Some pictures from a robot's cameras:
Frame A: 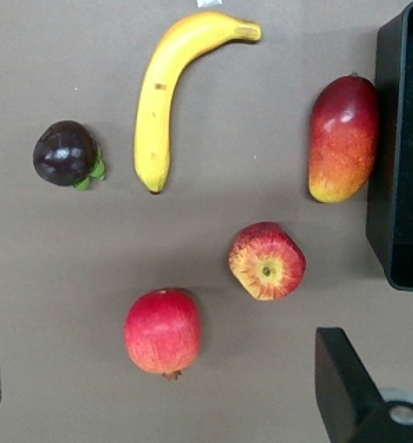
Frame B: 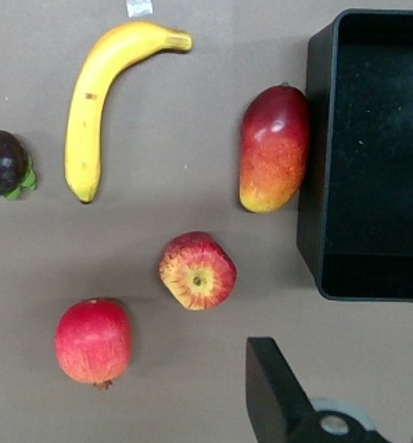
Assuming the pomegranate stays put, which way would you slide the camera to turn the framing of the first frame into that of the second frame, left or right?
right

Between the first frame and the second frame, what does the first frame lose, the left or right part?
right

